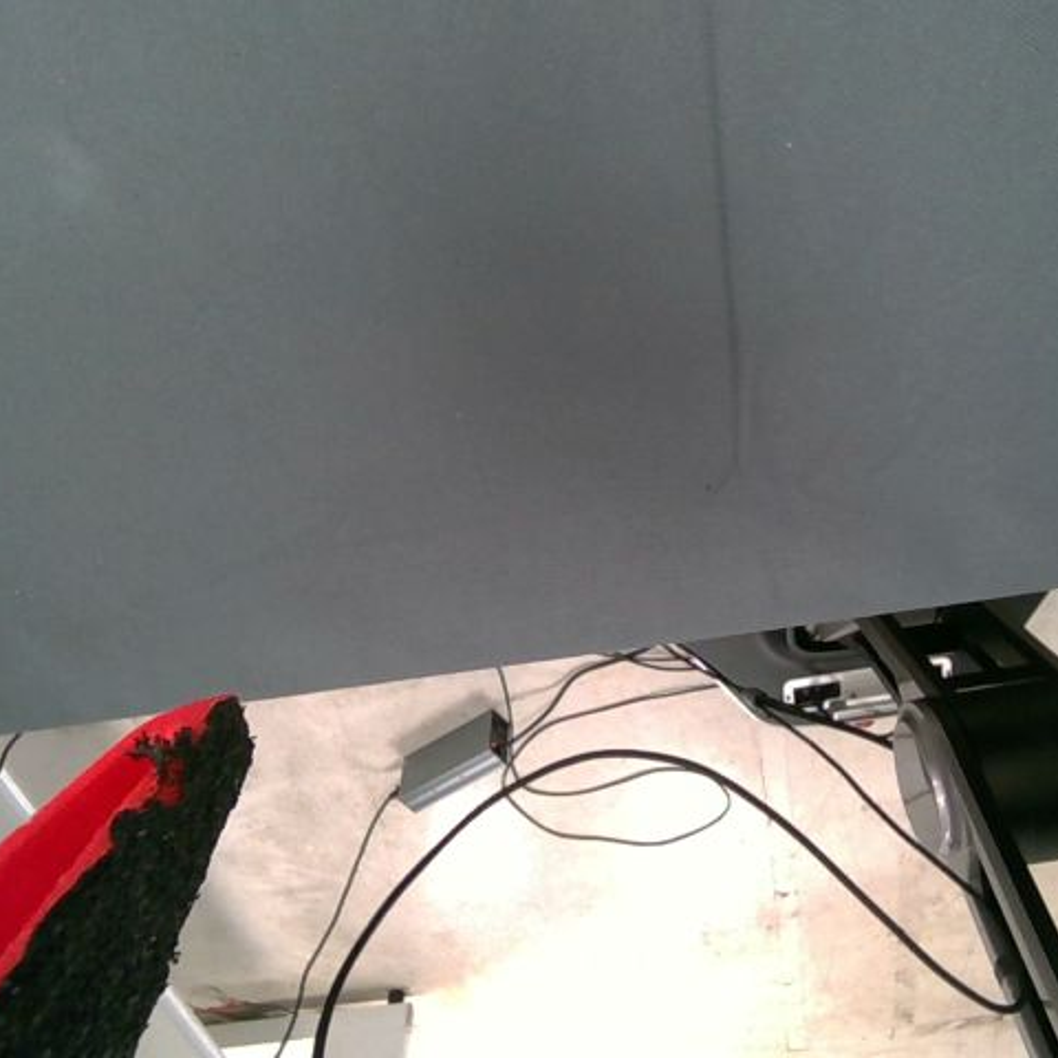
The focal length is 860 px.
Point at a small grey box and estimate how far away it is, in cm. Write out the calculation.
Location: (474, 748)
Edge pixels: (400, 790), (508, 730)
Apparent size = sqrt((508 - 400)**2 + (790 - 730)**2) = 124 px
Actual size ~ 22.1 cm
Depth = focal length * actual size / apparent size = 860 * 22.1 / 124 = 153.3 cm
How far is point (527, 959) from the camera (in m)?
1.97
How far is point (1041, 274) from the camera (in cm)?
25.5
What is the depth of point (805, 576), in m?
0.31
